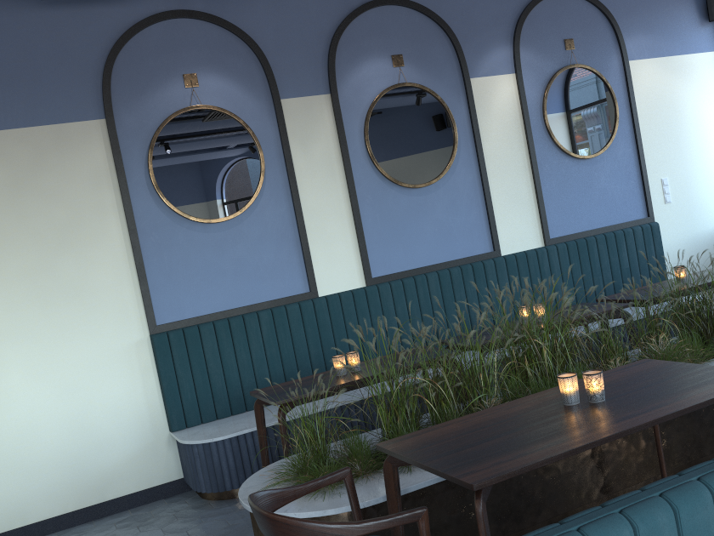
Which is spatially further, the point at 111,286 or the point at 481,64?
the point at 481,64

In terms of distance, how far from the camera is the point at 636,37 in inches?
285

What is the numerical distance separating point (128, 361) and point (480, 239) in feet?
10.00

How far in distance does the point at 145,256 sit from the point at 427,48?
288 centimetres

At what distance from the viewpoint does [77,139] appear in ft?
16.8

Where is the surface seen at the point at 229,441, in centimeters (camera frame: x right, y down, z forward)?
(-84, 113, 490)

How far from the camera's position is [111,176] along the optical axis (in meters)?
5.19

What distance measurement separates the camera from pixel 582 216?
6900 mm

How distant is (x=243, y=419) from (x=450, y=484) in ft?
7.27

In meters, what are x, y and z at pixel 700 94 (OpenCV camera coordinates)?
(3.39, -1.70, 7.56)

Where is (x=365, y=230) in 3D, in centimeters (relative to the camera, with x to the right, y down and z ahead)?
(7, -29, 599)

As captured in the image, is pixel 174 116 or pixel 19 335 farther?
pixel 174 116

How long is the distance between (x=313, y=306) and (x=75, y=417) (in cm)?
185

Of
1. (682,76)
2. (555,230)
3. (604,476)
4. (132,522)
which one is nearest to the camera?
(604,476)

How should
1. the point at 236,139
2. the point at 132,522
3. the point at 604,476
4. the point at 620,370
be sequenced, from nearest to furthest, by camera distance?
the point at 620,370
the point at 604,476
the point at 132,522
the point at 236,139

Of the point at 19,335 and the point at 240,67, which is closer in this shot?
the point at 19,335

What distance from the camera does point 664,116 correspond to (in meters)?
7.35

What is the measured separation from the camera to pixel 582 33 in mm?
6963

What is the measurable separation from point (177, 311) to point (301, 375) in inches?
40.9

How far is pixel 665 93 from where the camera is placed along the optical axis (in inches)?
290

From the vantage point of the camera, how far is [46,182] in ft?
16.5

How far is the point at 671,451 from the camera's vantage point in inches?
155

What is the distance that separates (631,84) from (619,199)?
3.56ft
